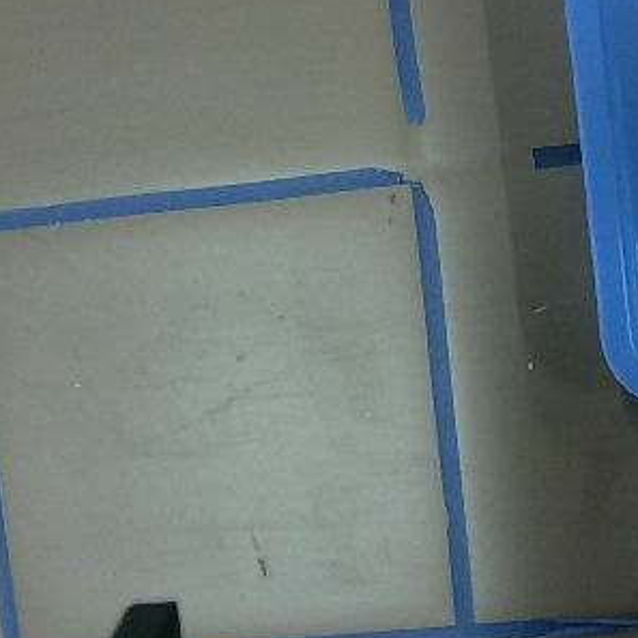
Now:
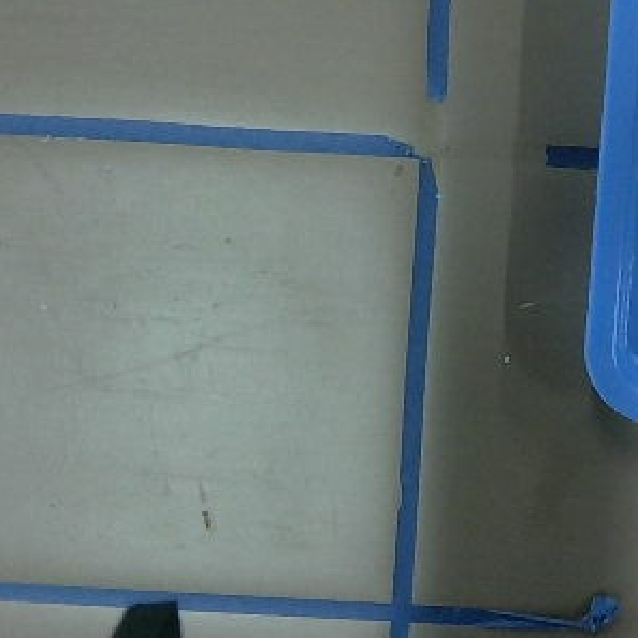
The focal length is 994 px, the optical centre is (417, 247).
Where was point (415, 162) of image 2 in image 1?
[407, 187]
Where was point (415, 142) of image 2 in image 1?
[403, 169]
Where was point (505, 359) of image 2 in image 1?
[528, 366]
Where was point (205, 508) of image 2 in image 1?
[259, 556]
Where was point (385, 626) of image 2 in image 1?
out of view
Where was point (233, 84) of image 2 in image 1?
[218, 143]
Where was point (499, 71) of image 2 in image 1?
[471, 85]
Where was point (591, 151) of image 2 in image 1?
[574, 147]
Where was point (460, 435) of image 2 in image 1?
[497, 448]
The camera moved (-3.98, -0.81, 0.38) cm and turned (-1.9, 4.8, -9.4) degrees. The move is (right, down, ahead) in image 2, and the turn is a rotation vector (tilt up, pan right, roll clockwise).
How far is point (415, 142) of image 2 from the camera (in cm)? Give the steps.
Match in image 1: (403, 169)
Lens distortion: small
Corrected for the turn = (403, 169) rotated by (1.9, -4.8, 9.4) degrees = (335, 127)
Disparity in x = 335 − 415 = -80 px
Pixels from centre = 335 − 417 = -82 px
Depth = (focal length × move right − pixels from centre × move ahead) ÷ disparity = (994 × (-3.98) − (-82) × 0.38) ÷ (-80) = (-3956.12 − (-31.16)) ÷ (-80) = -3924.96 ÷ (-80) = 49.1 cm
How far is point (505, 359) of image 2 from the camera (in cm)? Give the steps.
Match in image 1: (528, 366)
Lens distortion: small
Corrected for the turn = (528, 366) rotated by (1.9, -4.8, 9.4) degrees = (426, 342)
Disparity in x = 426 − 505 = -79 px
Pixels from centre = 426 − 417 = 9 px
Depth = (focal length × move right − pixels from centre × move ahead) ÷ disparity = (994 × (-3.98) − 9 × 0.38) ÷ (-79) = (-3956.12 − 3.42) ÷ (-79) = -3959.54 ÷ (-79) = 50.1 cm
